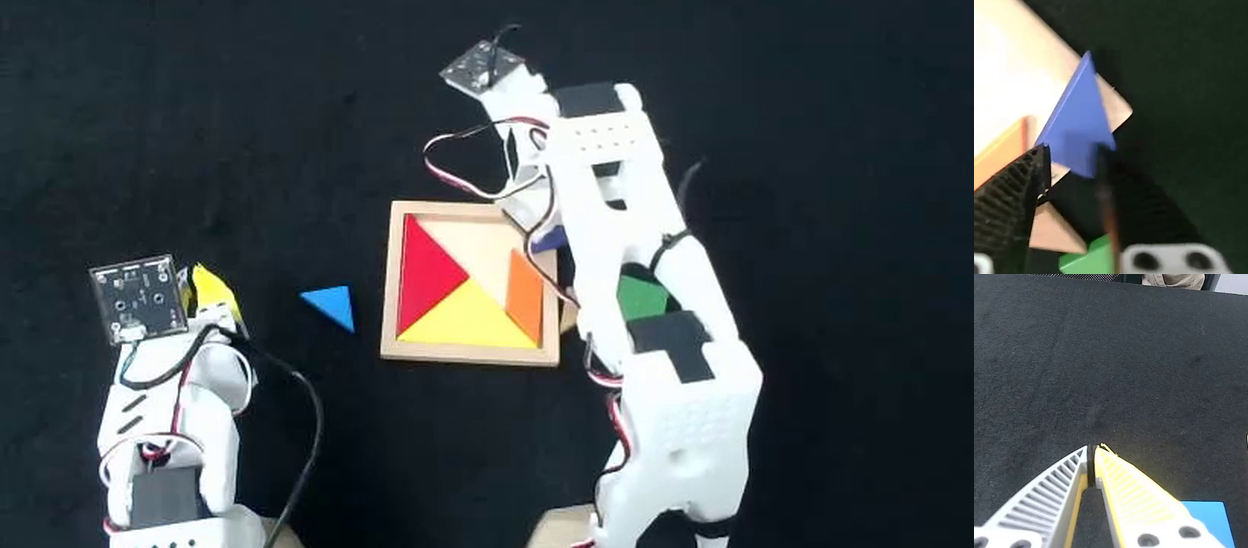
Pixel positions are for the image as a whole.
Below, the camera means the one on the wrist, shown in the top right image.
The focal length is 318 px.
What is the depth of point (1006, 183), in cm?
10.6
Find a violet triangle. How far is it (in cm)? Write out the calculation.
Location: (1079, 118)
Opposite edges: (1059, 100), (1110, 128)
Size in pixels = sqrt((1110 - 1059)^2 + (128 - 100)^2) = 58 px
Physical size ≈ 2.5 cm
Distance = focal length * physical size / size in pixels = 318 * 2.5 / 58 = 13.7 cm
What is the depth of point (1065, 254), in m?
0.177
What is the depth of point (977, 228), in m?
0.087
